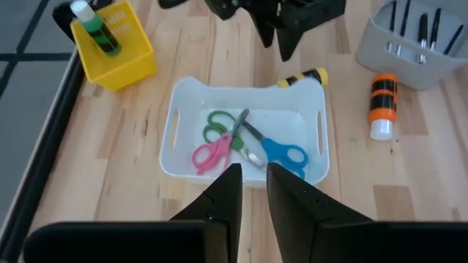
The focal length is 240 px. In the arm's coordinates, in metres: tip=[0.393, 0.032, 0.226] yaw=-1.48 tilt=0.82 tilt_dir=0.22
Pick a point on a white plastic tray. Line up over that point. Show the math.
White plastic tray: at (287, 109)
Where the gripper would land: (268, 225)
Offset right in the picture: about 0.040 m
Offset up in the picture: about 0.169 m
Picture right, in the arm's axes = (cos(yaw), sin(yaw)) = (cos(-1.48), sin(-1.48)) = (0.091, -0.996)
Picture up, in the arm's axes = (-sin(yaw), cos(yaw)) = (0.996, 0.091)
Move = offset right * picture right + offset up * picture up = 0.040 * (0.091, -0.996) + 0.169 * (0.996, 0.091) = (0.172, -0.024) m
Goal = tip + move = (0.393, 0.032) + (0.172, -0.024) = (0.565, 0.008) m
Length of the move = sqrt(0.172^2 + (-0.024)^2) = 0.174 m
Lined up to begin with (within 0.02 m)? 0.174 >= 0.02, so no
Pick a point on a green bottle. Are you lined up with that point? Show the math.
Green bottle: at (96, 28)
Where the gripper would land: (268, 225)
Offset right in the picture: about -0.271 m
Offset up in the picture: about 0.314 m
Picture right, in the arm's axes = (cos(yaw), sin(yaw)) = (cos(-1.48), sin(-1.48)) = (0.091, -0.996)
Picture up, in the arm's axes = (-sin(yaw), cos(yaw)) = (0.996, 0.091)
Move = offset right * picture right + offset up * picture up = -0.271 * (0.091, -0.996) + 0.314 * (0.996, 0.091) = (0.288, 0.298) m
Goal = tip + move = (0.393, 0.032) + (0.288, 0.298) = (0.681, 0.330) m
Length of the move = sqrt(0.288^2 + 0.298^2) = 0.414 m
Lined up (within 0.02 m)? 0.414 >= 0.02, so no
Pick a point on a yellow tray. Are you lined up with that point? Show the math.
Yellow tray: at (118, 70)
Where the gripper would land: (268, 225)
Offset right in the picture: about -0.221 m
Offset up in the picture: about 0.229 m
Picture right, in the arm's axes = (cos(yaw), sin(yaw)) = (cos(-1.48), sin(-1.48)) = (0.091, -0.996)
Picture up, in the arm's axes = (-sin(yaw), cos(yaw)) = (0.996, 0.091)
Move = offset right * picture right + offset up * picture up = -0.221 * (0.091, -0.996) + 0.229 * (0.996, 0.091) = (0.208, 0.241) m
Goal = tip + move = (0.393, 0.032) + (0.208, 0.241) = (0.601, 0.273) m
Length of the move = sqrt(0.208^2 + 0.241^2) = 0.318 m
Lined up (within 0.02 m)? 0.318 >= 0.02, so no
